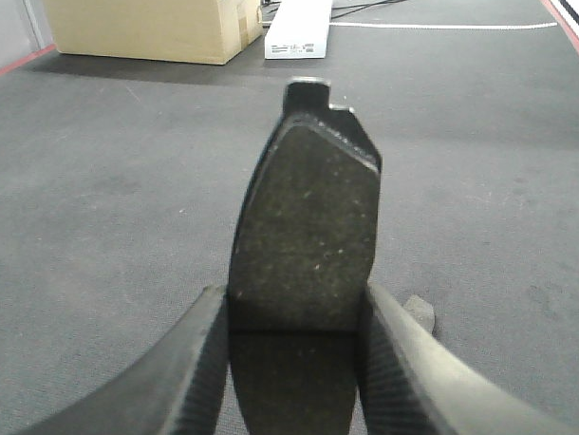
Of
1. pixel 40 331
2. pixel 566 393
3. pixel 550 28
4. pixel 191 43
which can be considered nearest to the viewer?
pixel 566 393

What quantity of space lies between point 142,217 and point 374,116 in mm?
429

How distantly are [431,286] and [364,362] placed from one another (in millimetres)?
394

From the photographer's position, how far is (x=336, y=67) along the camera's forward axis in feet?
3.30

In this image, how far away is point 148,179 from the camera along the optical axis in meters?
0.68

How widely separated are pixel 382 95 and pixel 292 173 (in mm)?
818

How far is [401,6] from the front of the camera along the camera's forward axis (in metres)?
1.40

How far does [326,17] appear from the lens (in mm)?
1152

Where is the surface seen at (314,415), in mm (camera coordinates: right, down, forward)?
(7, 52, 125)

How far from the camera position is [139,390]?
0.08m

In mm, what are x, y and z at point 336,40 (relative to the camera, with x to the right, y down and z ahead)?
(117, -444, 1162)

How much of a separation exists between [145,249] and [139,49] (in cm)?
71.2

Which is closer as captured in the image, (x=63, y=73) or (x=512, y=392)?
(x=512, y=392)

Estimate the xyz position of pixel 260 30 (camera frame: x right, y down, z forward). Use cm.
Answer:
(-7.6, -48.7, 121.0)

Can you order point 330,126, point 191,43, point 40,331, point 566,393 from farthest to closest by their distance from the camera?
point 191,43, point 40,331, point 566,393, point 330,126

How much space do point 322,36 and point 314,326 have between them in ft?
3.37

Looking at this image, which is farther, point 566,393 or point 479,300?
point 479,300

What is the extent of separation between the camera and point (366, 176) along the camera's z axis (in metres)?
0.11

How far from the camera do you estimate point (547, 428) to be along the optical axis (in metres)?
0.07

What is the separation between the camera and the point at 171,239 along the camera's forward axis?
0.57 m

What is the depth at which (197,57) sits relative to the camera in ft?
3.47

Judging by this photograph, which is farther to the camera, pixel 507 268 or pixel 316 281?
pixel 507 268

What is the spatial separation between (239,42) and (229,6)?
0.314 ft
